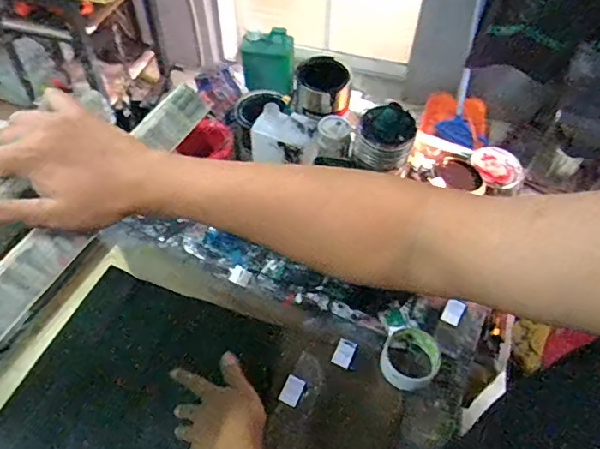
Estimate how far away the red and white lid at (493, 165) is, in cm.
102.0
